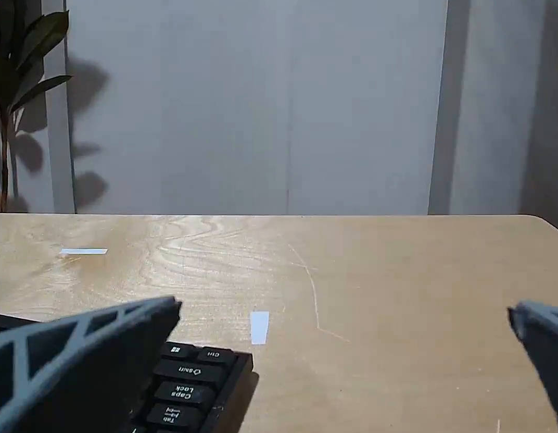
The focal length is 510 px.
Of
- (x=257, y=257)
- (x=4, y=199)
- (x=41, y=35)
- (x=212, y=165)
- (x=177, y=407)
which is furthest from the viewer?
(x=212, y=165)

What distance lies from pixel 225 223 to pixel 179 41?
4.546ft

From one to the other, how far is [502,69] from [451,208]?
61.6 centimetres

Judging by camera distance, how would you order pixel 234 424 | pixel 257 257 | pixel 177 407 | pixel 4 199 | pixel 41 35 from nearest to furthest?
pixel 177 407, pixel 234 424, pixel 257 257, pixel 41 35, pixel 4 199

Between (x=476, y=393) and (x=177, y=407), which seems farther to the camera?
(x=476, y=393)

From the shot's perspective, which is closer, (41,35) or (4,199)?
(41,35)

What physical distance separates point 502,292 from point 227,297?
0.782 ft

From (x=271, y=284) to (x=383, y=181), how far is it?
1.424m

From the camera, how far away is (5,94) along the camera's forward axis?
5.103ft

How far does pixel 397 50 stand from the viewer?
1.652m

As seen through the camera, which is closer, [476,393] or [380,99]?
[476,393]

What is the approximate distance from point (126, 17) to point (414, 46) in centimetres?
101.4

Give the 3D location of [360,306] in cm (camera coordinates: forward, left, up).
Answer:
(41.7, -6.5, -7.5)

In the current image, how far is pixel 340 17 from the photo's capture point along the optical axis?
63.42 inches

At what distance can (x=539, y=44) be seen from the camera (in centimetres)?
186.6

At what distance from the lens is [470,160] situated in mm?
2014

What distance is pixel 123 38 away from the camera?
5.811ft

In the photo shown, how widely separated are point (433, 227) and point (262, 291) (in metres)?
0.239

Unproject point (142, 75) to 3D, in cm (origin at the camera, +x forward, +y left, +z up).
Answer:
(181.5, 50.0, 49.8)

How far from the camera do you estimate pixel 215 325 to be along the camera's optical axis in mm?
392

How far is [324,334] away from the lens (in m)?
0.379

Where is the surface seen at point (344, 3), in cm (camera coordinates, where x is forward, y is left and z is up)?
(159.7, -20.6, 69.8)

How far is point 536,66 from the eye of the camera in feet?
6.224
